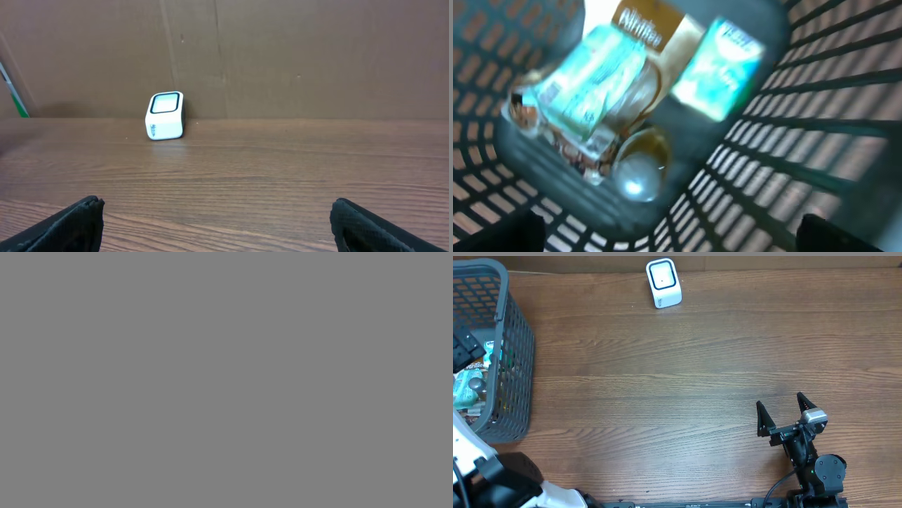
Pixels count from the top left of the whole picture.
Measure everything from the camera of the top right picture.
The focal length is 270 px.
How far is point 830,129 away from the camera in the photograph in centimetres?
17.2

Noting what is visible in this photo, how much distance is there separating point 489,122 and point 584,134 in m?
0.12

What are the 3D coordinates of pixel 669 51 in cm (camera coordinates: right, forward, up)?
(-1.0, 31.3, 8.7)

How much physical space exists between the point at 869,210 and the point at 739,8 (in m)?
0.29

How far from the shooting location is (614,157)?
0.32 metres

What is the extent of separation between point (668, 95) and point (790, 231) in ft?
0.73

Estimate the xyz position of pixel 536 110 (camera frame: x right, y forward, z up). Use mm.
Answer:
(-148, 275, 17)

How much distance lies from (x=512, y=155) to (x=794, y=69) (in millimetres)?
339

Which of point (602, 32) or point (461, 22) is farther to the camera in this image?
point (602, 32)

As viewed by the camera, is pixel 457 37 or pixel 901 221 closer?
pixel 901 221

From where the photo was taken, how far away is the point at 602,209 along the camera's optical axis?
33.3 cm

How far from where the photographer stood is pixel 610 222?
332mm

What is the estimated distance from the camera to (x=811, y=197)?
0.15 meters

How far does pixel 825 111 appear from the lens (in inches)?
7.49

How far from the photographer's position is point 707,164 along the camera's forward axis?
313 mm

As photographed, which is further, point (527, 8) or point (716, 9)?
point (716, 9)

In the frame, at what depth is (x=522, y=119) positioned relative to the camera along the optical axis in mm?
282
